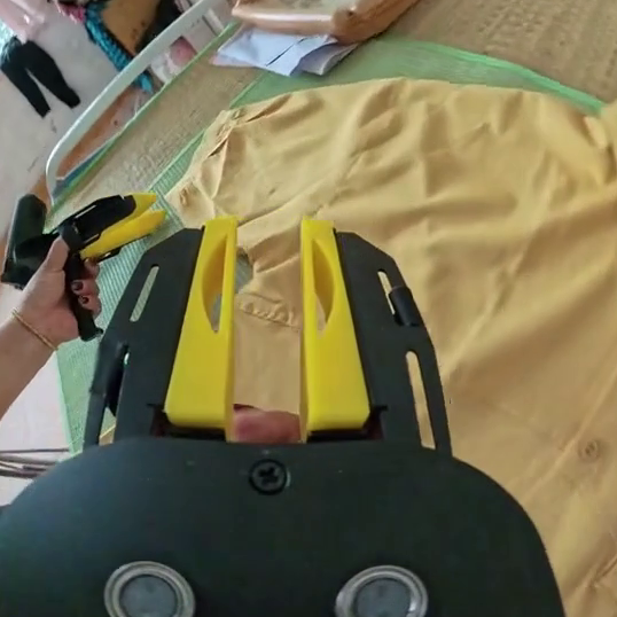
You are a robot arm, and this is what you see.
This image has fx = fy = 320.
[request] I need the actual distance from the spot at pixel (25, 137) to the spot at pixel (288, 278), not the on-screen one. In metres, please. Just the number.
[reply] 3.457
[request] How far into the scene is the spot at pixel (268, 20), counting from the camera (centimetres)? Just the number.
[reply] 43.7
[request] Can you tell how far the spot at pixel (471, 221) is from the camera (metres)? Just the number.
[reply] 0.278
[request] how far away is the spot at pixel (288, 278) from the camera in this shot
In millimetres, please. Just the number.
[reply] 338
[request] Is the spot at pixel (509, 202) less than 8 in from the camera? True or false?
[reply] false
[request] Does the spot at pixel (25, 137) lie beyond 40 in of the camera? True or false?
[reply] true
